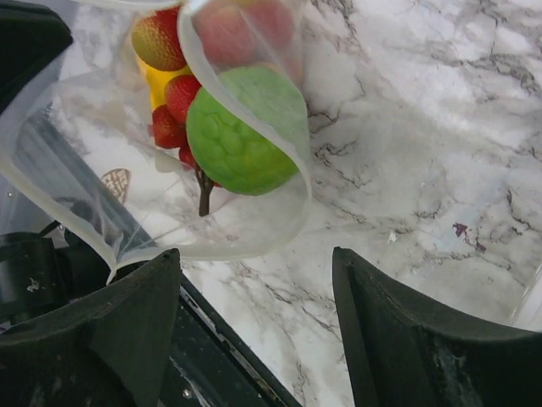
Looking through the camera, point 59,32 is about 0.15 m away.
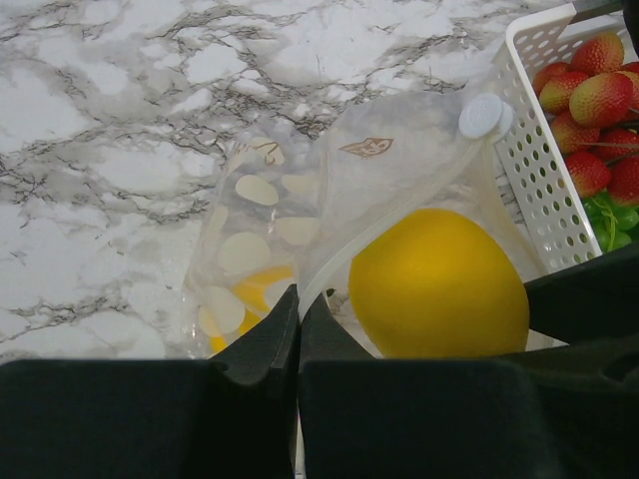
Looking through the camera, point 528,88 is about 0.29 m away.
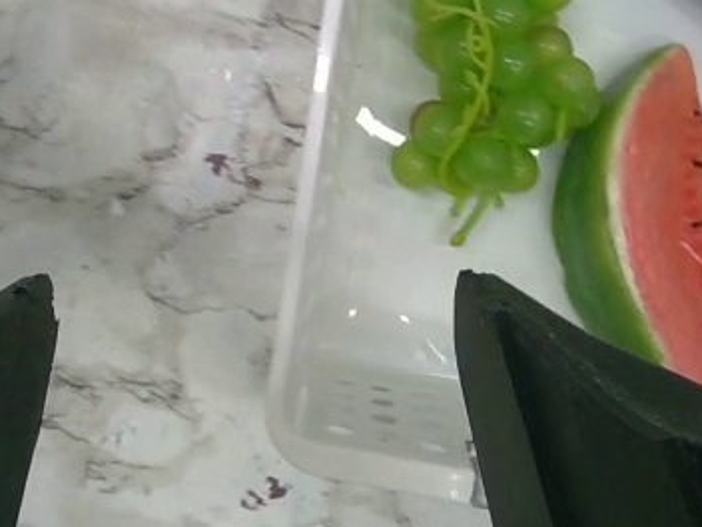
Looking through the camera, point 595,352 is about 0.10 m away.
